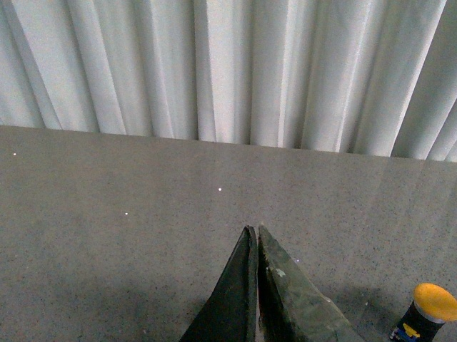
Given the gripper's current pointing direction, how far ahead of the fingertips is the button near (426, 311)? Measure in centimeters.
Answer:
8 centimeters
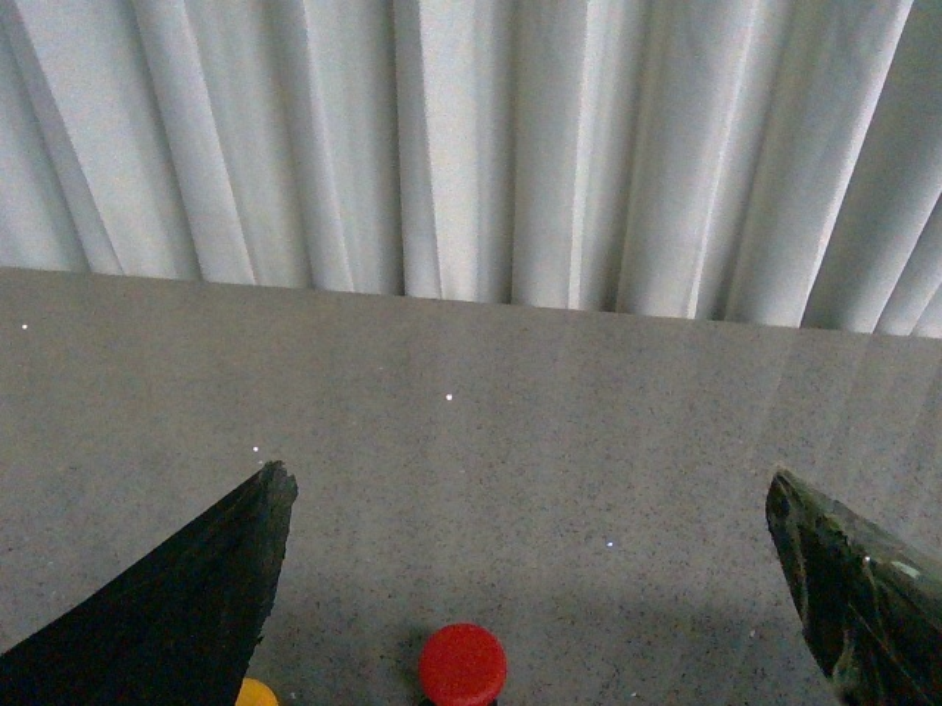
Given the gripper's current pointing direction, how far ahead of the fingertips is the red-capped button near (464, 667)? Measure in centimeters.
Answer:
7 centimeters
